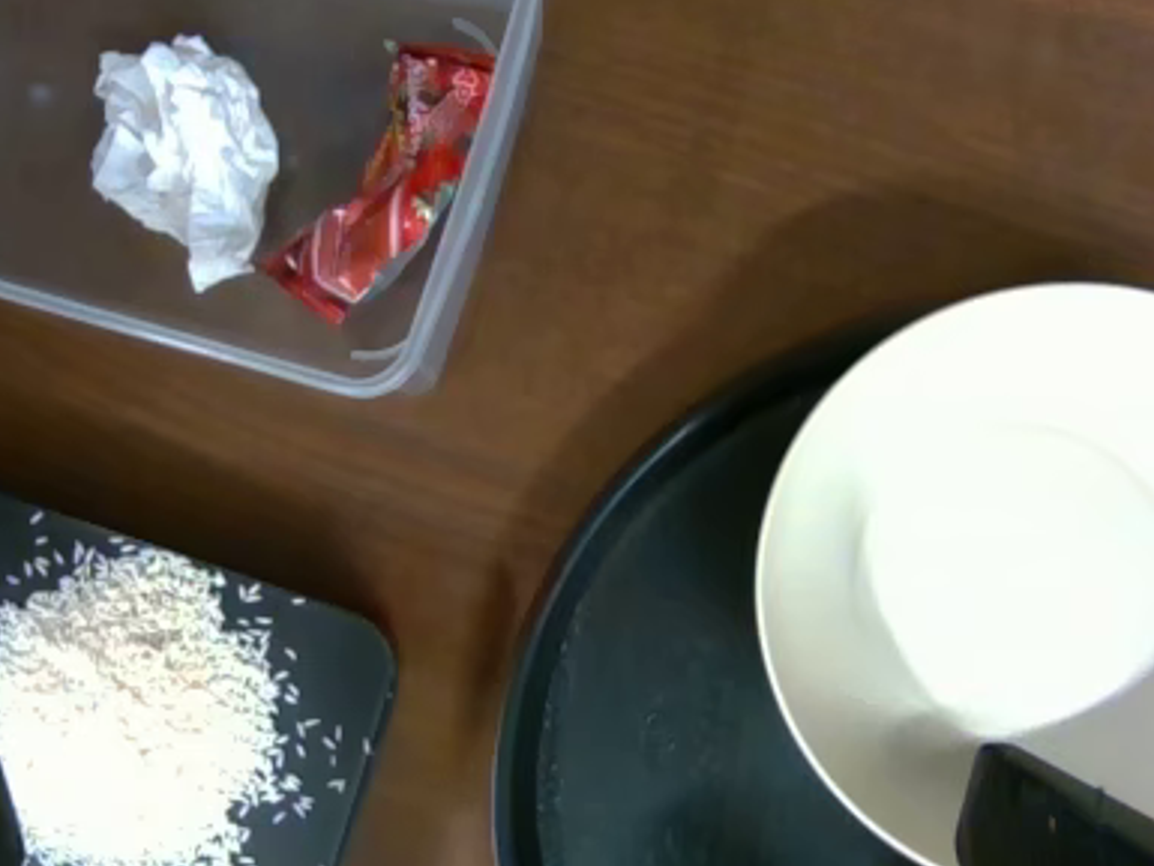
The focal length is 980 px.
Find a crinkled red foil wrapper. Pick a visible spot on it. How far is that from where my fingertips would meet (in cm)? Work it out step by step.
Where the fingertips would meet: at (488, 803), depth ≈ 9.5 cm
Crinkled red foil wrapper: at (331, 265), depth ≈ 37.0 cm
Forward = object depth − fingertip depth = 37.0 − 9.5 = 27.5 cm
Right of the fingertips ≈ -6.3 cm
Down from the fingertips ≈ -10.8 cm
Total distance = √(forward² + right² + down²) = √(27.5² + (-6.3)² + (-10.8)²) = 30.2 cm
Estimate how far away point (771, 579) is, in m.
0.33
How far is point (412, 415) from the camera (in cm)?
39.4
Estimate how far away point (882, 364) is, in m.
0.33
